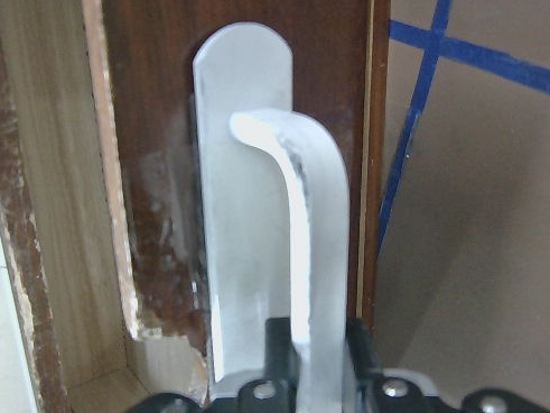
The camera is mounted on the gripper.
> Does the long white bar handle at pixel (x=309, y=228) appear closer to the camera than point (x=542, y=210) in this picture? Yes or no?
yes
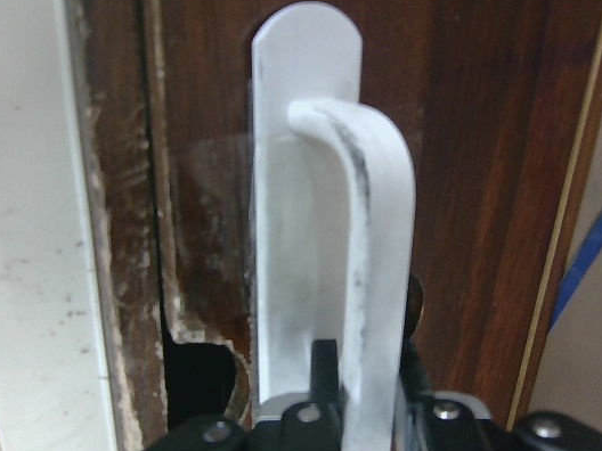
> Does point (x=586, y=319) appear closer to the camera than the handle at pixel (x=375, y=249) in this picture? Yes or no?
no
